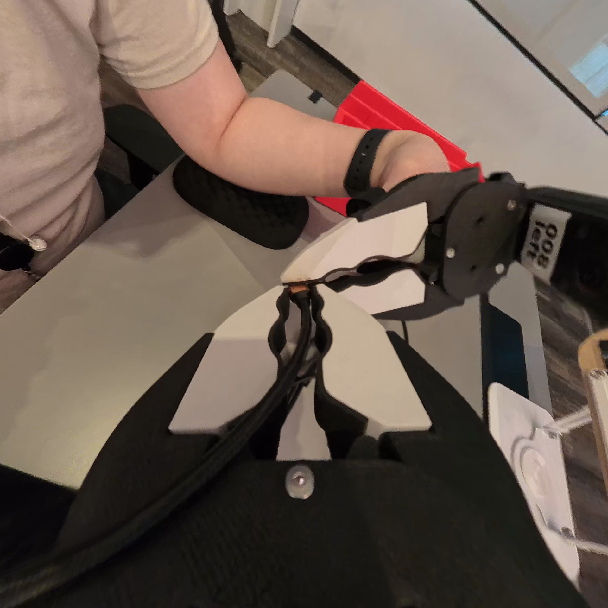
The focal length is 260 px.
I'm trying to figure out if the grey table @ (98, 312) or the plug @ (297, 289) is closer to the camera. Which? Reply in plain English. The plug is closest.
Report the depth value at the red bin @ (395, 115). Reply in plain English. Close to 46.7 cm.
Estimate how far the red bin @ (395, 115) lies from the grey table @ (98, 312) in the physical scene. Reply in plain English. Around 55.4 cm, point to point.
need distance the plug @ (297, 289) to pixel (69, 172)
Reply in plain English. Roughly 27.9 cm in a straight line.
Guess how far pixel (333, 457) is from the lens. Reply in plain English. Estimated at 28.3 cm.
